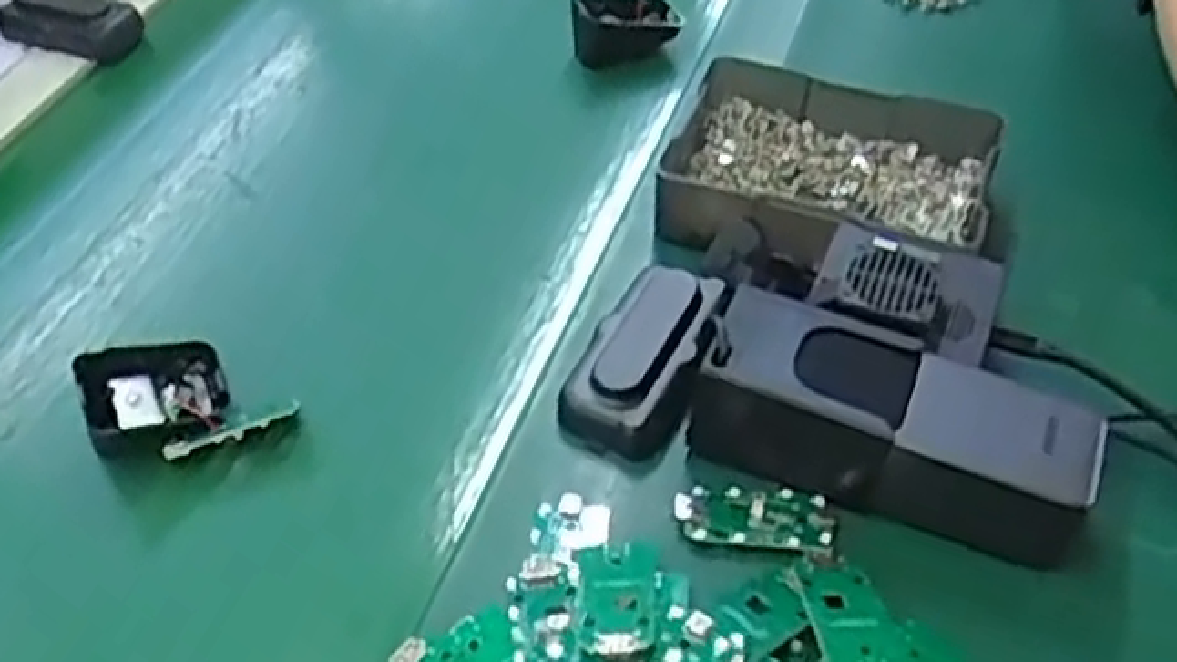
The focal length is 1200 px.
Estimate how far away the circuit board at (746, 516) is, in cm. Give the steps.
Endpoints: (673, 510), (838, 526)
Actual span: about 7.0 cm
Apparent span = sqrt((838 - 673)^2 + (526 - 510)^2) = 166 px
Distance from the camera = focal length * actual span / apparent span = 1200 * 7.0 / 166 = 50.6 cm
